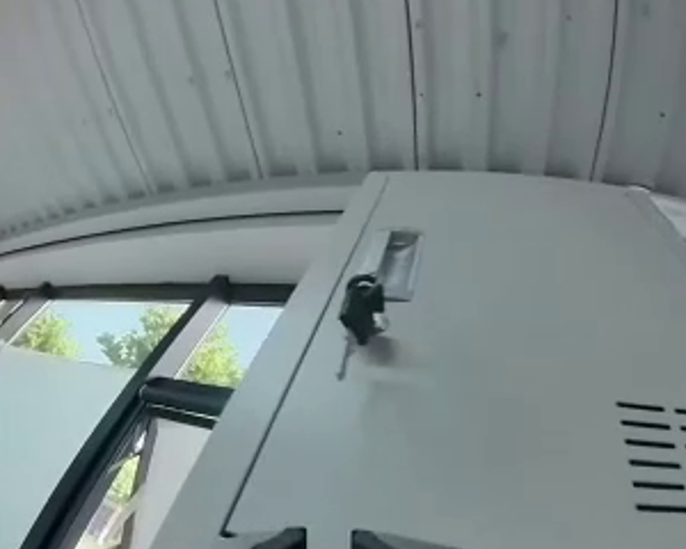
Prompt: Tell me the distance between the camera and pixel column 543, row 186. Give it in cm.
Response: Approximately 37 cm.

Prompt: Less than 130 cm between the lens and pixel column 181, row 303? (Y/N)
Response: N.

Prompt: What is the distance between pixel column 613, row 113 and pixel column 543, row 186, measured point to point (cm)?
Response: Approximately 120 cm.

Prompt: Which one's nearer, pixel column 136, row 202 or pixel column 200, row 339?
Response: Pixel column 200, row 339.

Prompt: Let me know the depth of pixel column 613, row 113. Give it in cm.
Response: Approximately 111 cm.

Prompt: In this picture, how far from the camera is pixel column 17, row 428 (cm)?
Response: Approximately 102 cm.

Prompt: Tell me the distance from the viewpoint to pixel column 131, row 108. Give it in cm.
Response: Approximately 158 cm.

Prompt: Pixel column 136, row 202 is how far from pixel column 200, row 339 (cm)?
Response: Approximately 95 cm.

